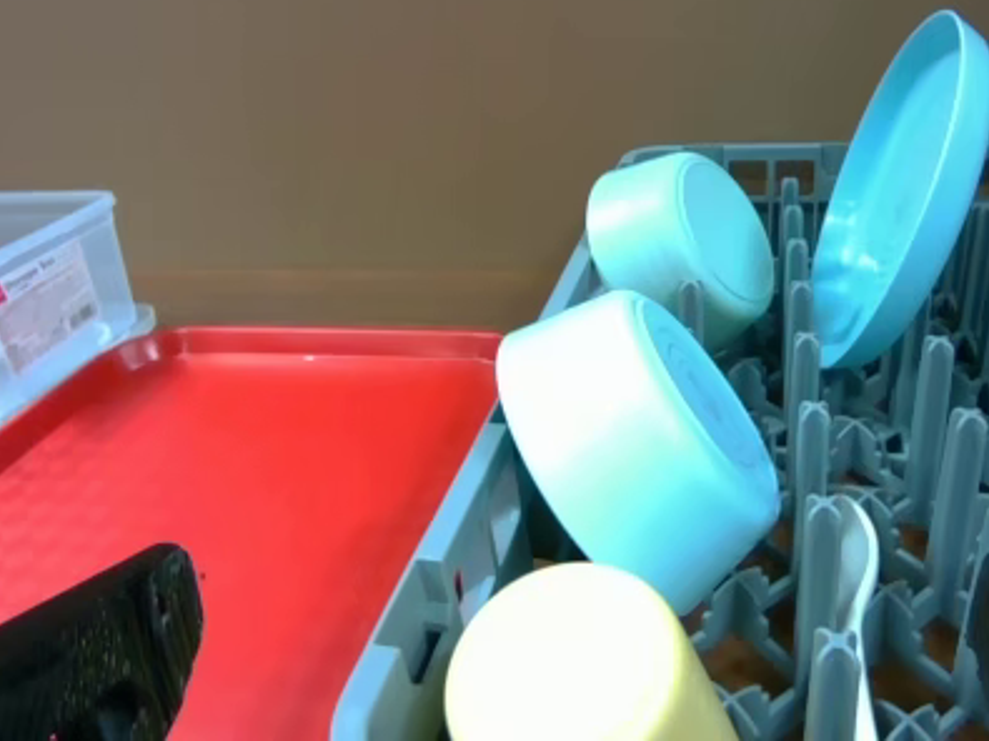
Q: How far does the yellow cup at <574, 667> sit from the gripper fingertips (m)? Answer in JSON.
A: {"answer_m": 0.097}
